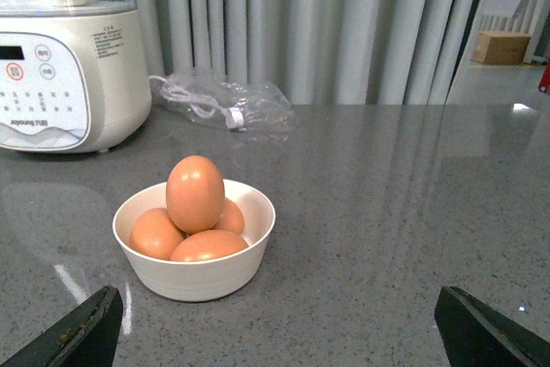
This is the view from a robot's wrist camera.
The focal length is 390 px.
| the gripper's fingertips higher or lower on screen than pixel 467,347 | higher |
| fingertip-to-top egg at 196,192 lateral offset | 3.9 centimetres left |
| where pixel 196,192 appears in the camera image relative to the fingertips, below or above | above |
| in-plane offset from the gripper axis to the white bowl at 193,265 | 3.7 centimetres left, 7.8 centimetres down |
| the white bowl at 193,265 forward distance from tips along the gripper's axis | 11.3 centimetres |
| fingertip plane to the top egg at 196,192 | 16.0 centimetres |
